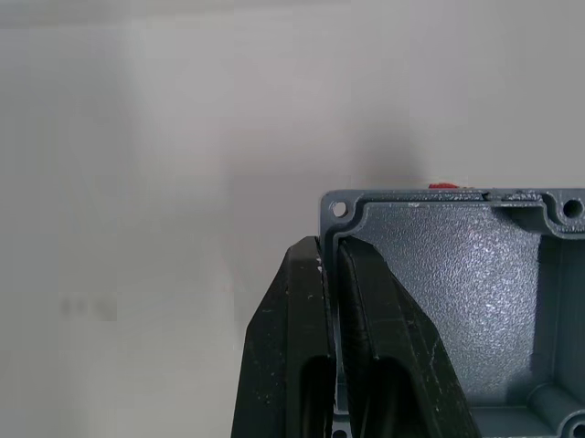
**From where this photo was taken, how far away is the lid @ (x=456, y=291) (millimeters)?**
About 100 mm.

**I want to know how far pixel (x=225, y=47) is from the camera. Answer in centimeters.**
Depth: 14.2 cm.

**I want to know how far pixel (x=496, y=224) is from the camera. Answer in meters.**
It's 0.098 m away.

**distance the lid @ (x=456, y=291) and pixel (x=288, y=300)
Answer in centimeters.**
5.6 cm or so.

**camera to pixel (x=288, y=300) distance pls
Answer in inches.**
2.7 in, roughly.

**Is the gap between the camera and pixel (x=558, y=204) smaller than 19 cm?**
yes

